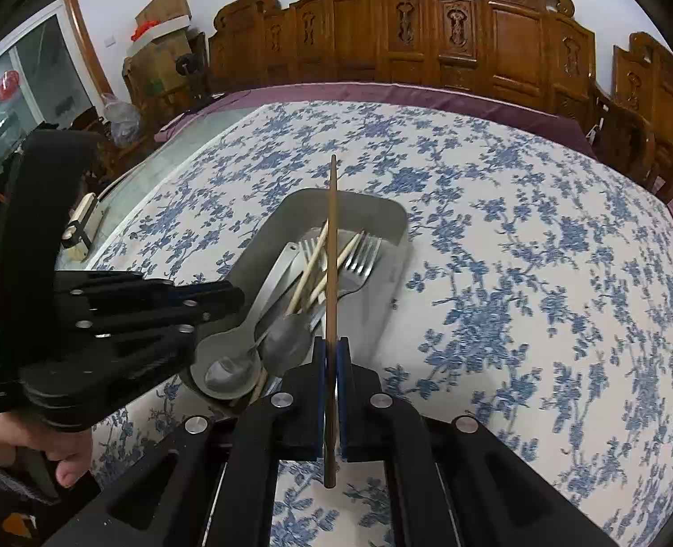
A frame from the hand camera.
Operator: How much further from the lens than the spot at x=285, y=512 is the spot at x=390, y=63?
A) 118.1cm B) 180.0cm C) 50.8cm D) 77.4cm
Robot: D
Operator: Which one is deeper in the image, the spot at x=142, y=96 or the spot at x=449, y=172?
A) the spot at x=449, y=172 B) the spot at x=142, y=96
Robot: B
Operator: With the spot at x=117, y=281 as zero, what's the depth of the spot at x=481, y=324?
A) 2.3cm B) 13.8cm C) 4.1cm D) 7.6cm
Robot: D
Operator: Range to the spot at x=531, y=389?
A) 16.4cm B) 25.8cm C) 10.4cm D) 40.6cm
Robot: A
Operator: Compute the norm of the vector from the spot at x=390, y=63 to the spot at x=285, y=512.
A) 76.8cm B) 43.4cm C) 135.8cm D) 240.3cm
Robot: C
